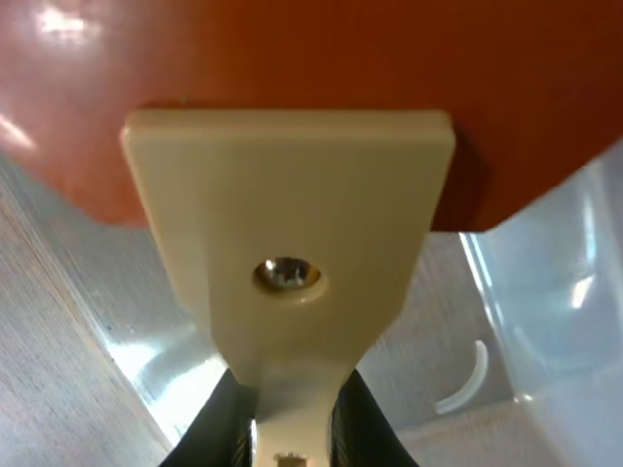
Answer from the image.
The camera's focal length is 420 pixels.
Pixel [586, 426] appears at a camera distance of 7.5 inches.
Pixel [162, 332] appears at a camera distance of 7.2 inches.
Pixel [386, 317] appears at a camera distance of 2.6 inches.
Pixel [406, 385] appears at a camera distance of 7.4 inches.
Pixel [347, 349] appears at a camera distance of 2.8 inches.
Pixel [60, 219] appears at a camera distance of 6.6 inches.
